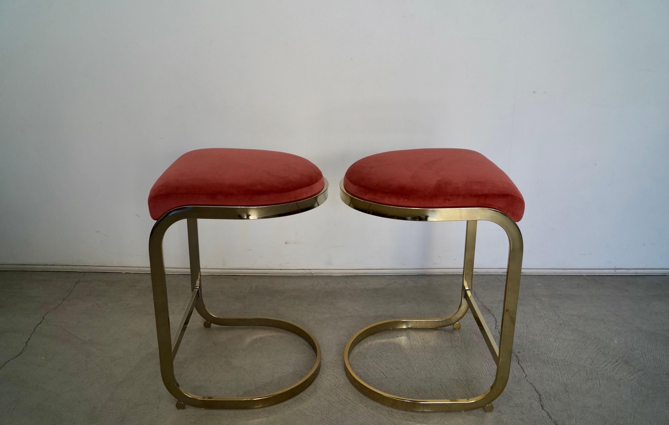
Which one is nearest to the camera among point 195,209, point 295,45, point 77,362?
point 195,209

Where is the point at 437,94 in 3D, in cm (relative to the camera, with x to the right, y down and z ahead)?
(42, -49, 192)

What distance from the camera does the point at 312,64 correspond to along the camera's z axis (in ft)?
6.14

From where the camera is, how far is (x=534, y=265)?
7.12 ft

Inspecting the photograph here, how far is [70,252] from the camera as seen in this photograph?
214 cm

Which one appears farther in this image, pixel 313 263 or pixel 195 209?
pixel 313 263

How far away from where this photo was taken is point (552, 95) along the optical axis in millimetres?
1942

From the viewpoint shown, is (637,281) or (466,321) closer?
(466,321)

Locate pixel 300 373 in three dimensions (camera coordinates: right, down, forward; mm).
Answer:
(-108, 508, 1469)

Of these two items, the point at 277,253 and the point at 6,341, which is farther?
the point at 277,253

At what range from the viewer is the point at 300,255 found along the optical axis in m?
2.11

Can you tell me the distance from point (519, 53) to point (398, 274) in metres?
1.06

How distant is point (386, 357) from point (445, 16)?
1309 mm

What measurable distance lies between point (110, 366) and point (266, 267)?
0.79 meters

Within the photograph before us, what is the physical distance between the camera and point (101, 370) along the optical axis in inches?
57.9

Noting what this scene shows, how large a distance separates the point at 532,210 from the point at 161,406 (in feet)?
5.47

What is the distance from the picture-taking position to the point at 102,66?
1905 millimetres

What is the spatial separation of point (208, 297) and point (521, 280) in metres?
1.38

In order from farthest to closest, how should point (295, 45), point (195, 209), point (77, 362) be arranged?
point (295, 45)
point (77, 362)
point (195, 209)

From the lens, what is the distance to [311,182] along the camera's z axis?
1.24 m

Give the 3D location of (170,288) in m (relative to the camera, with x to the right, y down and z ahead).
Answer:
(-0.70, 0.33, 2.00)

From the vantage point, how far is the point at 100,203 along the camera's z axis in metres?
2.08

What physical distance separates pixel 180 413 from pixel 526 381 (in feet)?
3.39
